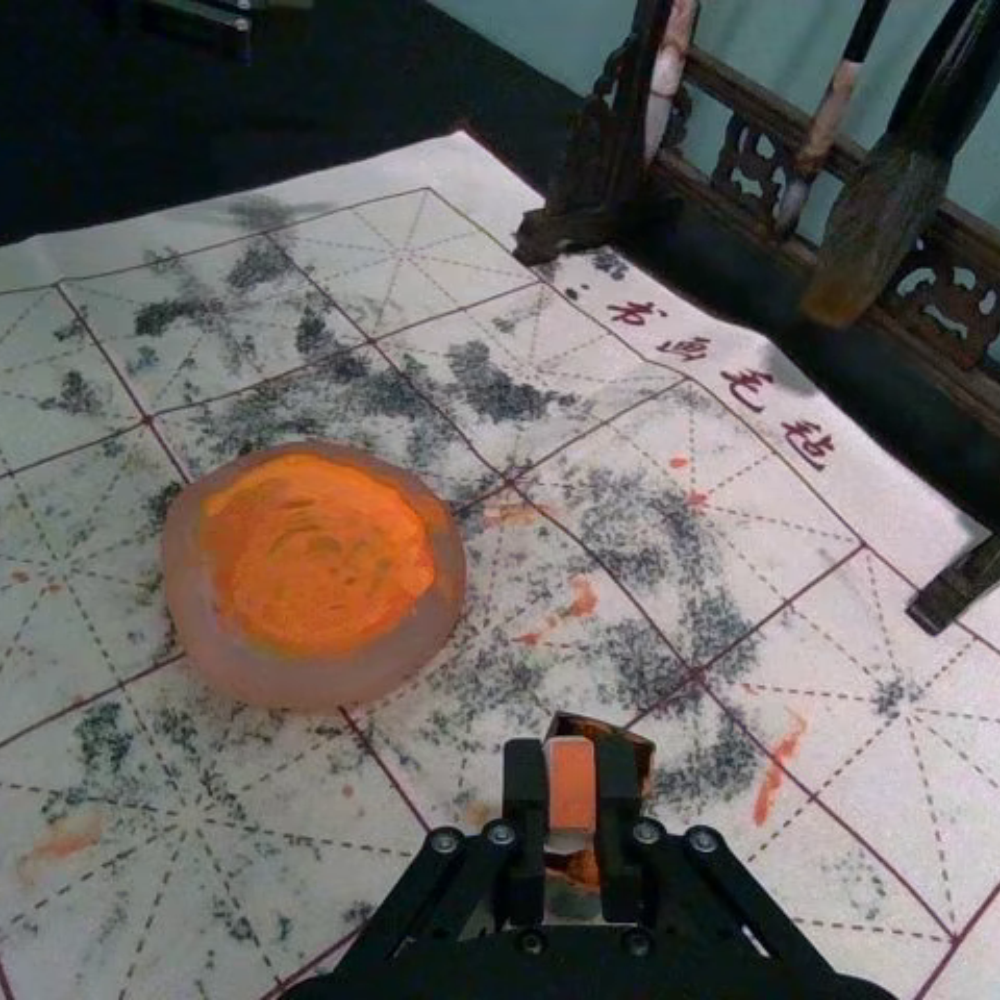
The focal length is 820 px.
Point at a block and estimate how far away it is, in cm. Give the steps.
Position in the image: (573, 796)
Edge pixels: (570, 736), (572, 852)
Span in the image = sqrt((572 - 570)^2 + (852 - 736)^2) = 116 px
True span: about 2.1 cm
Distance = focal length * true span / span in the image = 820 * 2.1 / 116 = 14.8 cm
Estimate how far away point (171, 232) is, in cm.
39.4
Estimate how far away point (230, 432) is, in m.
0.314
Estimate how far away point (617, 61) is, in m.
0.357
